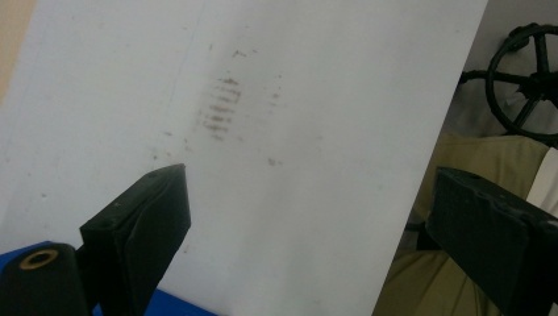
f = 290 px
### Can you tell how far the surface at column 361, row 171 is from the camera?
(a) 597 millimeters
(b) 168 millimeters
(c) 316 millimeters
(c) 316 millimeters

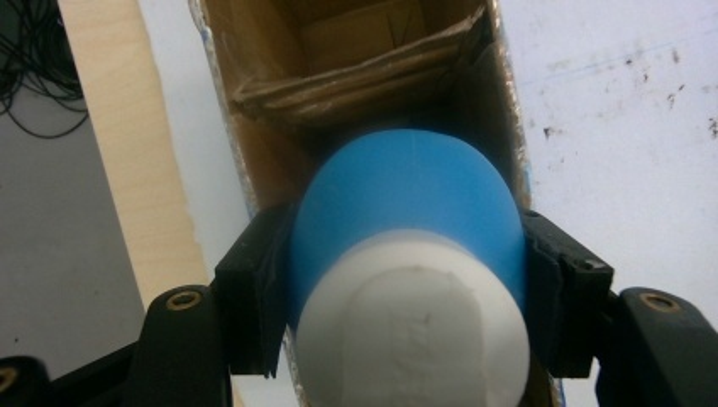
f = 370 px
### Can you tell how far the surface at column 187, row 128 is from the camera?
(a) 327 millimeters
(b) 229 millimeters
(a) 327 millimeters

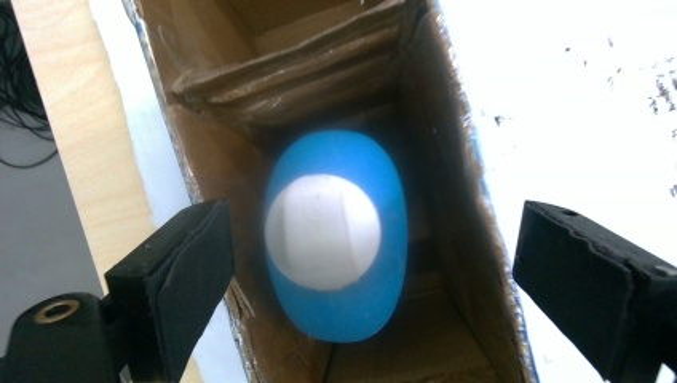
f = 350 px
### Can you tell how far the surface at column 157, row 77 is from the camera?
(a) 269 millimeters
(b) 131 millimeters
(b) 131 millimeters

